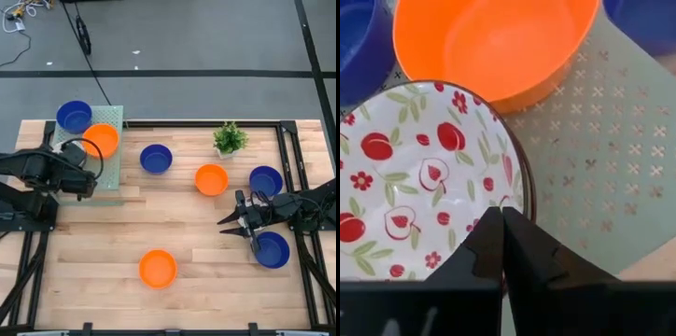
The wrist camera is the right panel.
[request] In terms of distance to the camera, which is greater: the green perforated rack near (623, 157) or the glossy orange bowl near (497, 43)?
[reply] The glossy orange bowl.
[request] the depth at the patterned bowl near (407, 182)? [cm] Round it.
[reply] 18 centimetres.
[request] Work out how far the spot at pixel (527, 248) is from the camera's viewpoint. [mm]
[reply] 73 millimetres.
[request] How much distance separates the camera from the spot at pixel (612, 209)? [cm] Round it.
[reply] 18 centimetres.
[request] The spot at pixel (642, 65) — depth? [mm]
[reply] 191 millimetres.
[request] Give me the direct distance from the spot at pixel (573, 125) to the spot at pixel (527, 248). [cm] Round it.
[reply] 14 centimetres.
